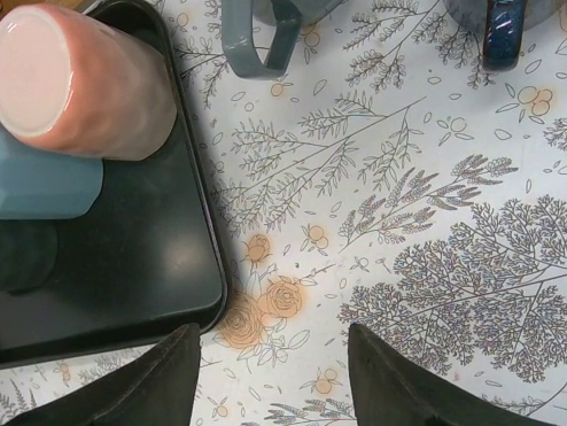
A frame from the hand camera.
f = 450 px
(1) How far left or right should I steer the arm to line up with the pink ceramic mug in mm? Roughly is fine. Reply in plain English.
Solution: The TCP must translate sideways to align with the pink ceramic mug, by 112 mm left.
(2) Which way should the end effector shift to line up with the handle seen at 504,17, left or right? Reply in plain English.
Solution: Measured against the claw, the handle seen at 504,17 lies right.
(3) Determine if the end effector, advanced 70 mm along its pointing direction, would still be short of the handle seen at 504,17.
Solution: yes
